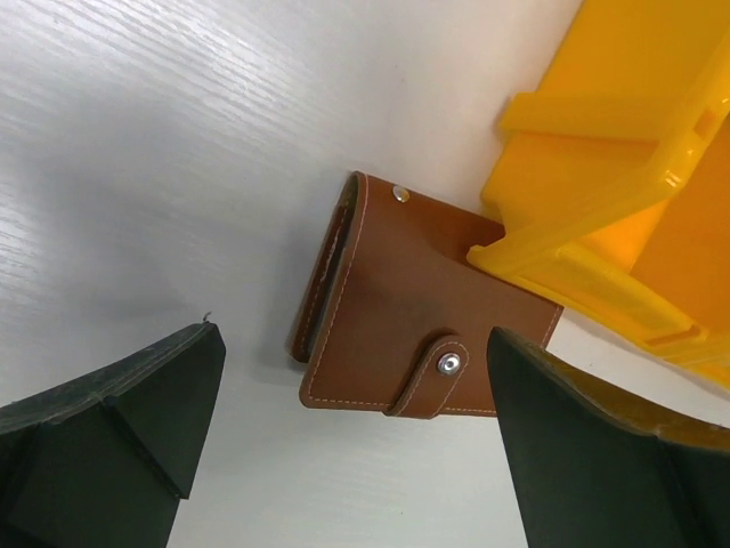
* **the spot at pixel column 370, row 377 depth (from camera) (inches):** 6.9
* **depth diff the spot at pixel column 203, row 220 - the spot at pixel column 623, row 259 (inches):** -3.0
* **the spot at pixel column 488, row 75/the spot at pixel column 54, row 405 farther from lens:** spot at pixel column 488, row 75
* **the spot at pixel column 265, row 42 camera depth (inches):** 5.7
